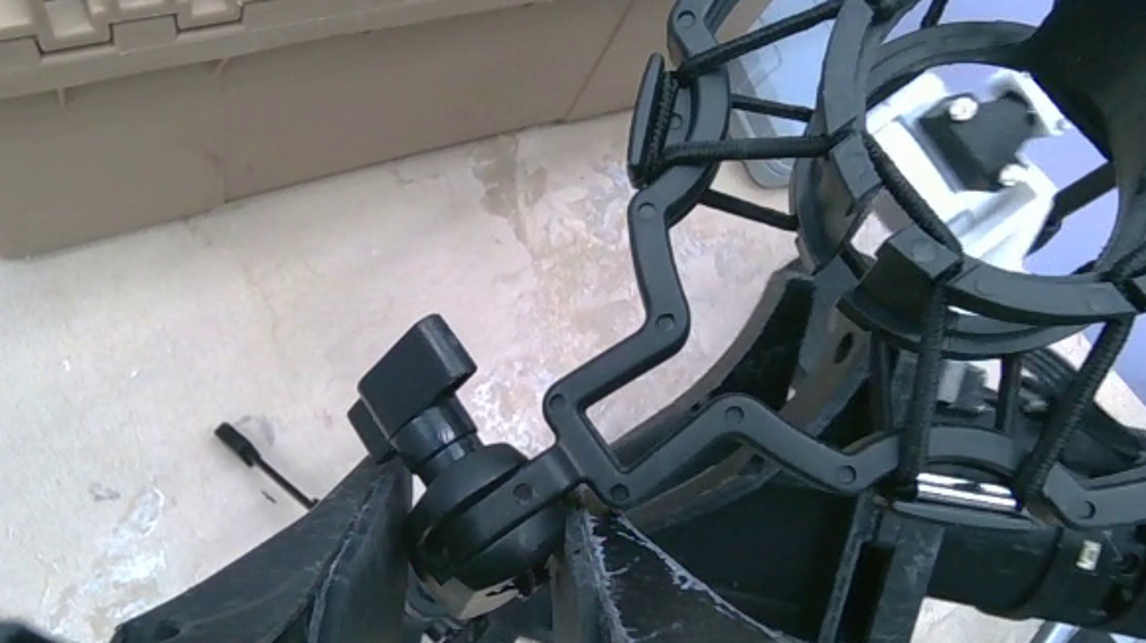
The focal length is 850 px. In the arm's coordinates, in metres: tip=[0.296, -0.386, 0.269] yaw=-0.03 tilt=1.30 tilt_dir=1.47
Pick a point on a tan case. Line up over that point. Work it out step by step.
Tan case: at (148, 32)
Going straight down, the gripper lands at: (484, 469)
Error right in the picture ≈ -0.091 m
Error up in the picture ≈ 0.149 m
Picture right, in the arm's axes = (cos(yaw), sin(yaw)) = (cos(-0.03), sin(-0.03)) = (1.000, -0.030)
Picture up, in the arm's axes = (-sin(yaw), cos(yaw)) = (0.030, 1.000)
Move = error right × picture right + error up × picture up = -0.091 × (1.000, -0.030) + 0.149 × (0.030, 1.000) = (-0.087, 0.152) m
Target = tip + move = (0.296, -0.386) + (-0.087, 0.152) = (0.209, -0.234) m
Distance to move = √((-0.087)² + 0.152²) = 0.175 m
Lined up before moving (within 0.02 m)? 0.175 ≥ 0.02, so no
